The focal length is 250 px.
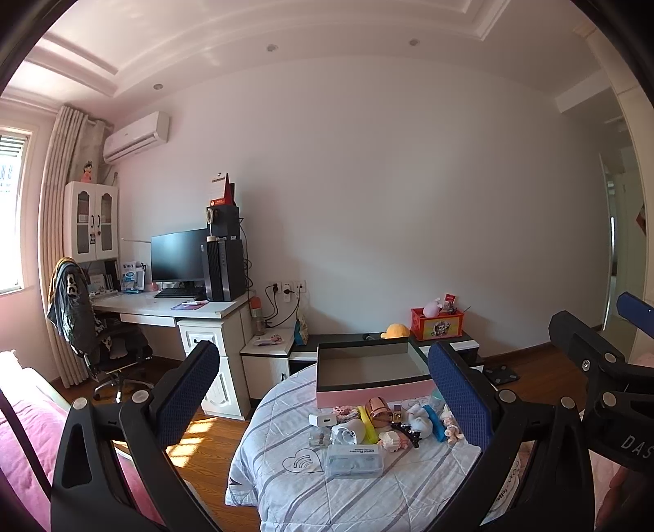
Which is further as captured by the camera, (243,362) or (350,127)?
(350,127)

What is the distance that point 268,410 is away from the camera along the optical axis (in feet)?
1.593

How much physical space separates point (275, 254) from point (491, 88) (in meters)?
2.415

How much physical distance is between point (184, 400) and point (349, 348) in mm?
687

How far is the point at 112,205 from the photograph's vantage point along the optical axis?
175.7 centimetres

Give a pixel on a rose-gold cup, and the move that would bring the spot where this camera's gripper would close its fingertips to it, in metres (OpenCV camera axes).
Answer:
(378, 411), offset (0.109, 0.235, 0.286)

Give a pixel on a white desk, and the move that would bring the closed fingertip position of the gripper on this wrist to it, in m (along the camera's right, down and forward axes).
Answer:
(172, 307), offset (-0.906, 0.195, 1.195)

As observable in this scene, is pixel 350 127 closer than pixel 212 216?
No

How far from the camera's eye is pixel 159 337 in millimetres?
1932

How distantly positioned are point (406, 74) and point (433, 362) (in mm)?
2234

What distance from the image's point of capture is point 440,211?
5.275 feet

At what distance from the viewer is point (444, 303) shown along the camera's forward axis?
1.644 metres

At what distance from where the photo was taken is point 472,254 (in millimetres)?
1615

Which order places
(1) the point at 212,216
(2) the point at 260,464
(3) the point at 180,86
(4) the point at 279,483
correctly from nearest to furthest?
(4) the point at 279,483, (2) the point at 260,464, (1) the point at 212,216, (3) the point at 180,86

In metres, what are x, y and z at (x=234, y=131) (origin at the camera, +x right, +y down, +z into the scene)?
(-0.681, -1.071, 1.662)

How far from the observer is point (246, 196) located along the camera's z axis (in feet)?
5.578

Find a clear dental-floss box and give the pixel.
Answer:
[354, 460]

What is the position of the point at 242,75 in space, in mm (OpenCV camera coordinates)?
(-679, -1655, 1598)

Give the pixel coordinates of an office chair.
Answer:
(102, 348)

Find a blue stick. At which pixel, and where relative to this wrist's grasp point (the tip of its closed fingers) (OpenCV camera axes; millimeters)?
(436,423), offset (217, 255, 243)

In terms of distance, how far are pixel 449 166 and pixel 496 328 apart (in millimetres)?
1331

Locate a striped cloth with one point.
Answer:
(286,491)

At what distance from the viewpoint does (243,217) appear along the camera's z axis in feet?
5.625
